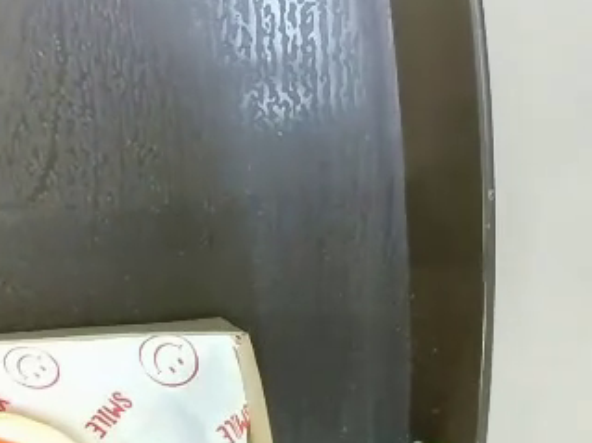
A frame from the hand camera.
What's the camera depth reading for the spot at pixel (10,362)?
0.160 meters.
What's the distance to the spot at pixel (54,304) from the camera position?
0.188 meters.
Please tell me the depth of the spot at pixel (65,121) as seen from the camera.
0.178 meters.
